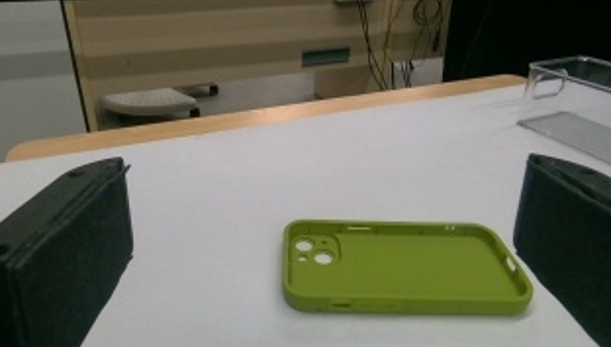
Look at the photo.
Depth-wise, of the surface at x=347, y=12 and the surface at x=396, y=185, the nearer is the surface at x=396, y=185.
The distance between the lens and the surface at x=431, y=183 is 0.40 m.
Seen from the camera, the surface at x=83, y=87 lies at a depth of 1.34 m.
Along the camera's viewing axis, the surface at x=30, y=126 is 1.30 m out.
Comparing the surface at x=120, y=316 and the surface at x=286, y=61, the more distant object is the surface at x=286, y=61.
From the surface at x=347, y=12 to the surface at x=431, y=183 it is 1.38 m.
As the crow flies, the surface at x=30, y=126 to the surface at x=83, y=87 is 0.21 m.
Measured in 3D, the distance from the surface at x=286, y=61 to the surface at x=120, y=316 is 1.47 m.
